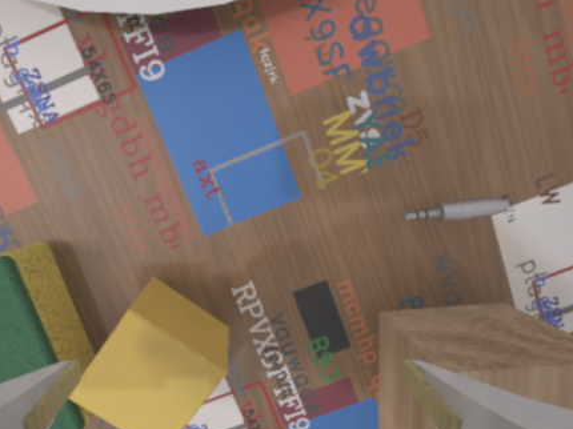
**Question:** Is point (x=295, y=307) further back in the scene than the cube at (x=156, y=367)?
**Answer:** Yes.

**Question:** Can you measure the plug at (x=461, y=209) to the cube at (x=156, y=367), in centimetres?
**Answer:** Somewhere around 12.7 cm.

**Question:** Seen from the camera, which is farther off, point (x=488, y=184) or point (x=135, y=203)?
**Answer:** Point (x=488, y=184) is the more distant one.

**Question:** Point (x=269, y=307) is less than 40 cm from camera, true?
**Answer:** Yes.

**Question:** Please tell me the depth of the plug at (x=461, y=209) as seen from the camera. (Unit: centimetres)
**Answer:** It's 15.3 cm away.

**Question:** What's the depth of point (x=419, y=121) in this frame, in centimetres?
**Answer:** 15.5 cm from the camera.

